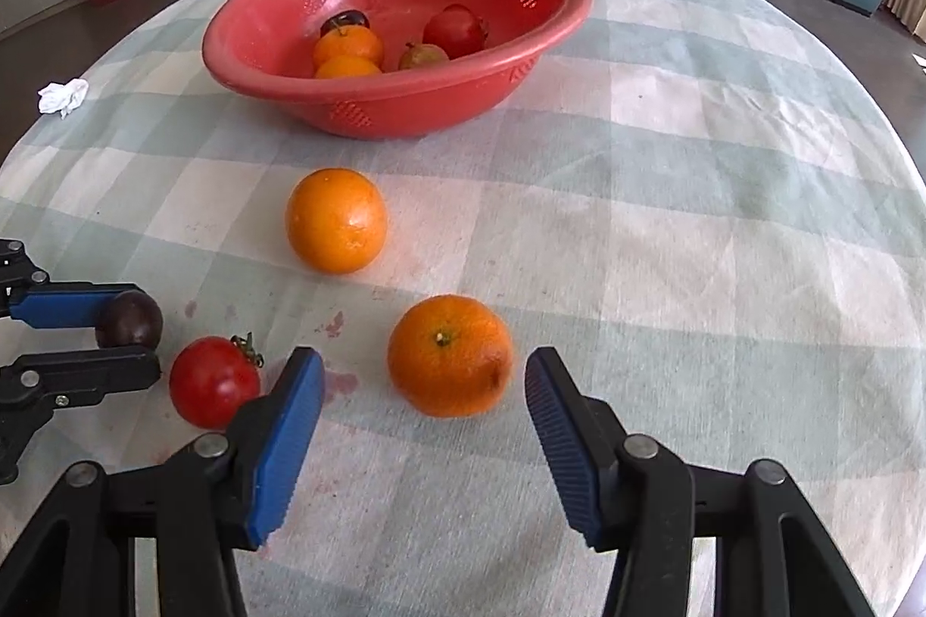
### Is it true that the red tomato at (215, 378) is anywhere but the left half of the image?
no

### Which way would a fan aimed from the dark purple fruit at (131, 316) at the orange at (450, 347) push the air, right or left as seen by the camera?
right

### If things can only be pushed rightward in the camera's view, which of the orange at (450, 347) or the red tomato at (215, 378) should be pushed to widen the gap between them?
the orange

